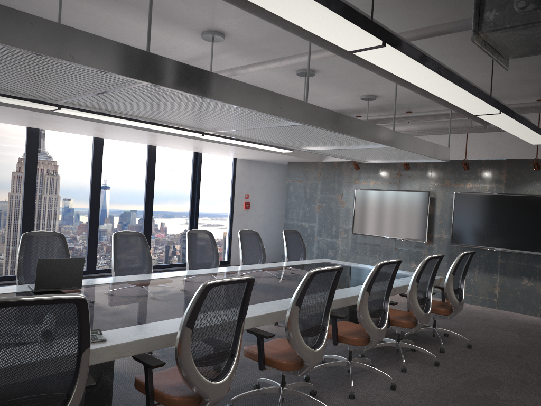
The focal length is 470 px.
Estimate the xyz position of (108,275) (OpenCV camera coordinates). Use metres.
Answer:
(-3.04, 1.36, 8.78)

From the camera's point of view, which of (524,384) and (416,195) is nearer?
(524,384)

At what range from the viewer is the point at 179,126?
15.7 ft

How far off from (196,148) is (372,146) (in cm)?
467

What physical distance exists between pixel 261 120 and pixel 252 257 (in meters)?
2.77

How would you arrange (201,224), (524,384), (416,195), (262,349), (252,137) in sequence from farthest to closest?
(201,224)
(416,195)
(252,137)
(524,384)
(262,349)

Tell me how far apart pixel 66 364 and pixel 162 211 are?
7.70 meters

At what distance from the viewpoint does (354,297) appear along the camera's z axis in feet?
14.6

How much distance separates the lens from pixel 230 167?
36.0ft

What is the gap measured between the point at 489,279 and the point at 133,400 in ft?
21.4

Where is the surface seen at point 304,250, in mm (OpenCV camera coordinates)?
(538, 746, 7392)

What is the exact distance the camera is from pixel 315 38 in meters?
3.45

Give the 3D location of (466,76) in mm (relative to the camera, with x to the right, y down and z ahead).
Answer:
(2520, -1629, 6033)

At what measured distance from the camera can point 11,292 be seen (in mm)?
3721

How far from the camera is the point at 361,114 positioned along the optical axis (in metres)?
8.96

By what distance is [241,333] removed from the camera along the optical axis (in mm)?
2872

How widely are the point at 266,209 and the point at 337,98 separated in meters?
4.79

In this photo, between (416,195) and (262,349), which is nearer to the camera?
(262,349)

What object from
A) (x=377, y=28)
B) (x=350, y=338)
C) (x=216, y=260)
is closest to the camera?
(x=377, y=28)

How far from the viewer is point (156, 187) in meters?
9.57

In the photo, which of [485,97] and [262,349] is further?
[485,97]

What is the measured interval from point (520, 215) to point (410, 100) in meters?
2.59

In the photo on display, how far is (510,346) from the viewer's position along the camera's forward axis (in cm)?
572
